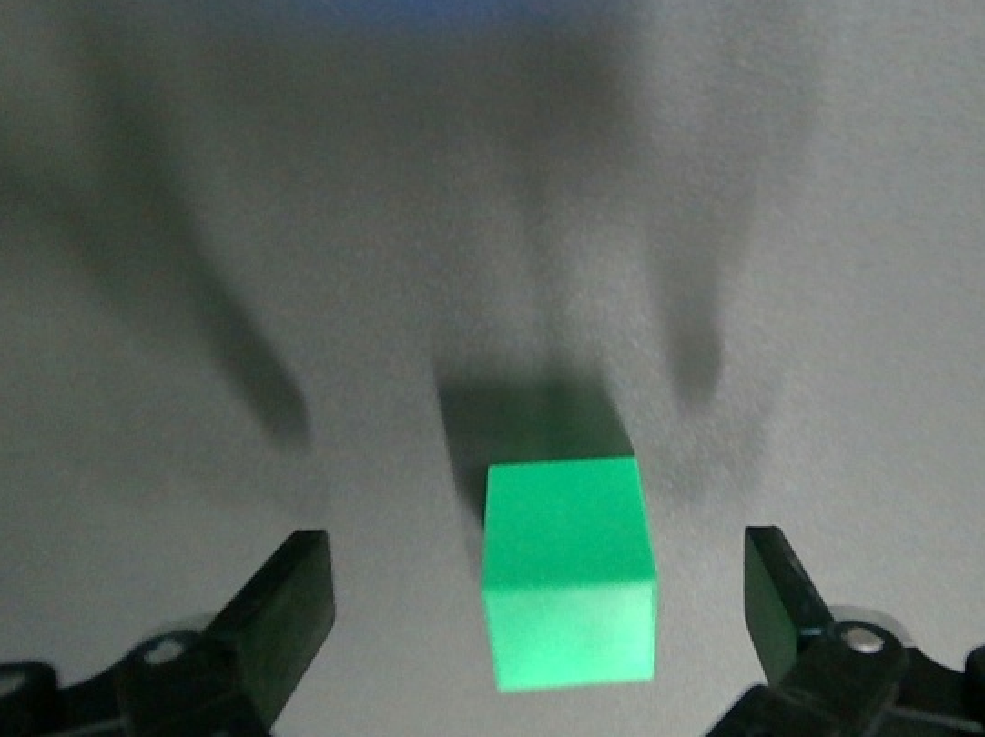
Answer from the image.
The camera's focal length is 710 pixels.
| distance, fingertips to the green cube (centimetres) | 2.8 |
